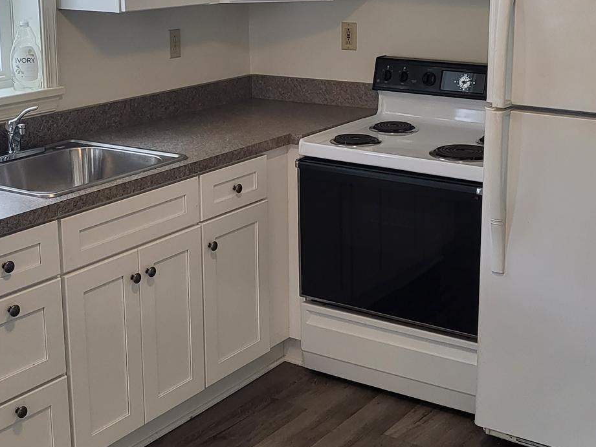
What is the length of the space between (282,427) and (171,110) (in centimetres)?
126

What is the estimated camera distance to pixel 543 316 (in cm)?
286

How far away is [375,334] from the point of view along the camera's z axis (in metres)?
3.37

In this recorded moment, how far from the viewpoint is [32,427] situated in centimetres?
263

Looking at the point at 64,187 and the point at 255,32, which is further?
the point at 255,32

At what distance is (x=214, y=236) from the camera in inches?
123

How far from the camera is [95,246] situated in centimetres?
271

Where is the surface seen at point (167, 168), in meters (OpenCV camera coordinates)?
(-0.38, -0.16, 2.93)

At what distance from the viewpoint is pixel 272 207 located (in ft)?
11.1

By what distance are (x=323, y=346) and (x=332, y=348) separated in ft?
0.11

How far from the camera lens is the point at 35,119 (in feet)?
10.5

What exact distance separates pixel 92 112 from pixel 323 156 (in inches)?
32.1

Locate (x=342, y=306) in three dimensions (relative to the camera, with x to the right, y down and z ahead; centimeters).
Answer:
(15, 28, 341)

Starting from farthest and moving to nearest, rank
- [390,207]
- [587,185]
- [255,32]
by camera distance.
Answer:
1. [255,32]
2. [390,207]
3. [587,185]

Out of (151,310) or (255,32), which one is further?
(255,32)

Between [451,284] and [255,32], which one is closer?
[451,284]

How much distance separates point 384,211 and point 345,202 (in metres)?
0.15

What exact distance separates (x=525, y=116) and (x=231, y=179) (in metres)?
0.95

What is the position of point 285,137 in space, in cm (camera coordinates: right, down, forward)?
(-4, -29, 337)

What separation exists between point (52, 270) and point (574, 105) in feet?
4.71

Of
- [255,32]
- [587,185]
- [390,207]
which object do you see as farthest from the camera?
[255,32]

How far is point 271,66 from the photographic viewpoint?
4.04 m

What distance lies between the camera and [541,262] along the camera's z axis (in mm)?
2826
